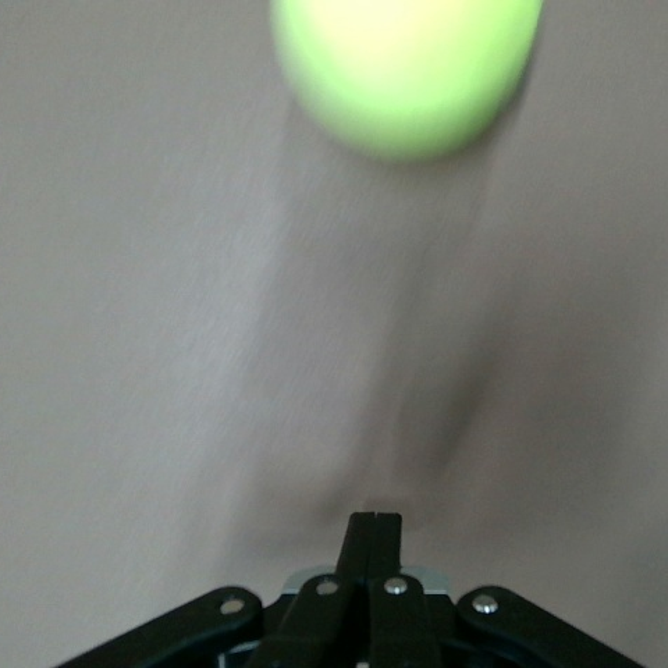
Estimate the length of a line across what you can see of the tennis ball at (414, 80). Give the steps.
Real size ~ 7.0 cm
Edges: (288, 80), (519, 80)
Size in pixels = 519 - 288 = 231 px
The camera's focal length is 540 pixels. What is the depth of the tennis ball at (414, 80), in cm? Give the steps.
Distance = focal length * real size / size in pixels = 540 * 7.0 / 231 = 16.4 cm
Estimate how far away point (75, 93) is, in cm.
15.7
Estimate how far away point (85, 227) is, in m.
0.16
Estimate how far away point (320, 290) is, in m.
0.17
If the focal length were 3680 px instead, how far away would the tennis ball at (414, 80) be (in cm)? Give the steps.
Distance = focal length * real size / size in pixels = 3680 * 7.0 / 231 = 111.5 cm
